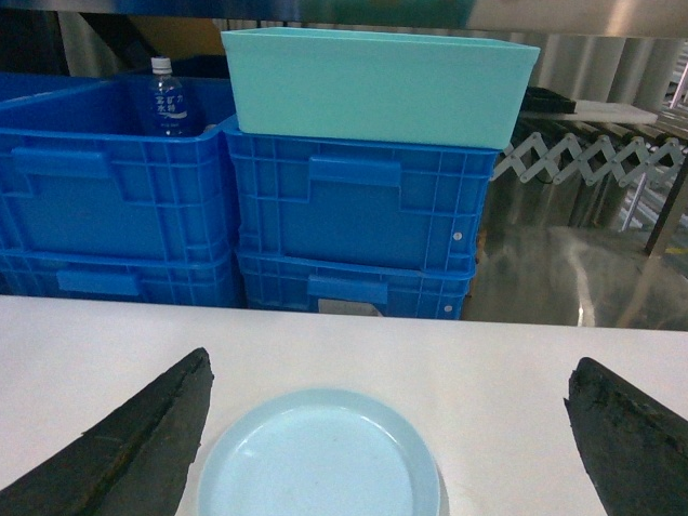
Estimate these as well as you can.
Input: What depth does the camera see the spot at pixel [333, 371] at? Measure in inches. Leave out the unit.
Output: 18.1
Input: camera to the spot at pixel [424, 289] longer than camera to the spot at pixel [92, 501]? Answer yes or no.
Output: Yes
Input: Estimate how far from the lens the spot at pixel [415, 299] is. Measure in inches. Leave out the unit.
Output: 22.6
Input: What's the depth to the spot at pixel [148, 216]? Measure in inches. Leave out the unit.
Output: 20.4
